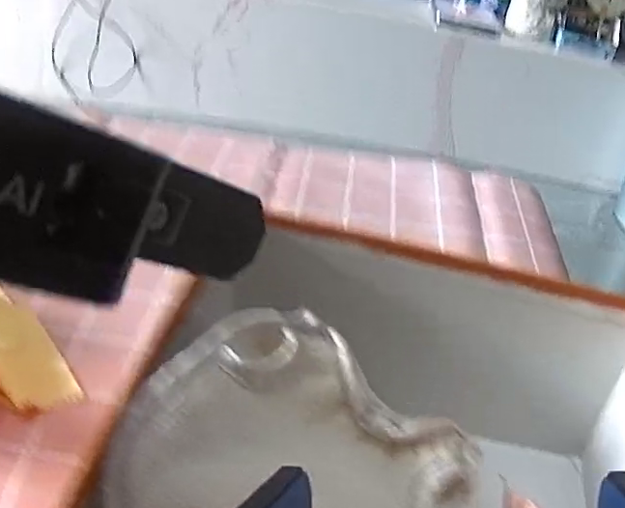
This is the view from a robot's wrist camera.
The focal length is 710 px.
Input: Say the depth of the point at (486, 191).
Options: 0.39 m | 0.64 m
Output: 0.64 m
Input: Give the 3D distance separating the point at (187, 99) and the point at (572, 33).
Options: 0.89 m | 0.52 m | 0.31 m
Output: 0.89 m
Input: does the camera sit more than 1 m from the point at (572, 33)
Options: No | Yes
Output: Yes
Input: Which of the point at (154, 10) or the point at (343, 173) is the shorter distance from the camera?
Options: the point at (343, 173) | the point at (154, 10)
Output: the point at (343, 173)
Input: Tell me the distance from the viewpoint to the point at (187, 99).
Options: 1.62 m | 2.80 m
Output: 1.62 m
